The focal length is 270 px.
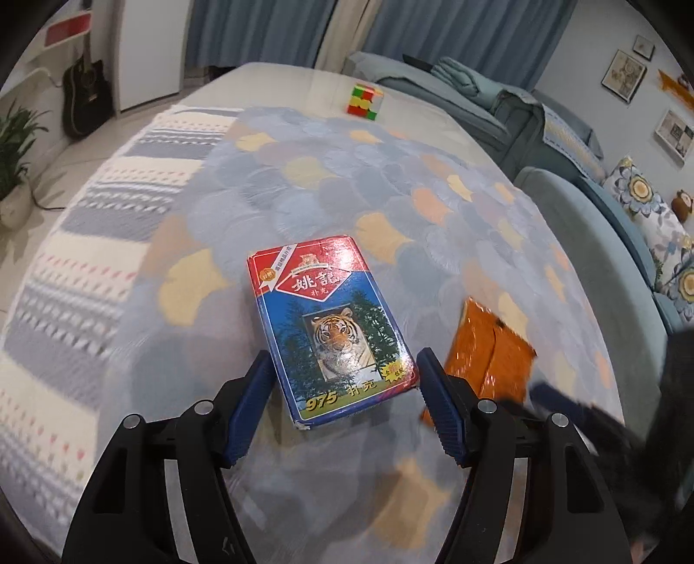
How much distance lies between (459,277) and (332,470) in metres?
0.181

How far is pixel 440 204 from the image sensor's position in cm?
27.6

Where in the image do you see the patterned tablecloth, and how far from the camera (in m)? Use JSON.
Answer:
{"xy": [347, 173], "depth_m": 0.254}

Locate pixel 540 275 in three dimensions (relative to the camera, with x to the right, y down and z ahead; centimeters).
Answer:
(24.6, -1.7, 27.8)

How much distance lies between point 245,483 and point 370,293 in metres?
0.113

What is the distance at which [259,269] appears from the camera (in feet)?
0.407

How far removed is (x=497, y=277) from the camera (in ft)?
0.788

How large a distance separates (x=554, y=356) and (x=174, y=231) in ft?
1.162

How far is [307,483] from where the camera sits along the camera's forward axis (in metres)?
0.103

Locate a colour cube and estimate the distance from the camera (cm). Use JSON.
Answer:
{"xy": [365, 100], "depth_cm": 38.8}

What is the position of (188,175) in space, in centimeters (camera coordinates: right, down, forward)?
(-14.8, -10.4, 20.0)

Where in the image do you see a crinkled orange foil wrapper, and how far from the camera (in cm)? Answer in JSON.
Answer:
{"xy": [490, 352], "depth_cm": 17.7}

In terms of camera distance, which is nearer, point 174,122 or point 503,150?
point 174,122

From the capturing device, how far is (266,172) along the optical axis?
224mm

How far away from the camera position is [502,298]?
0.224 m

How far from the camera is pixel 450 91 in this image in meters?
0.951

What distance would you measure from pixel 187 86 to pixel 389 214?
6.939 feet

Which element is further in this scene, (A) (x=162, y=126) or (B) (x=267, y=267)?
(A) (x=162, y=126)

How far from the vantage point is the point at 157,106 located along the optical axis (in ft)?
3.425

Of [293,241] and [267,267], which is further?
[293,241]
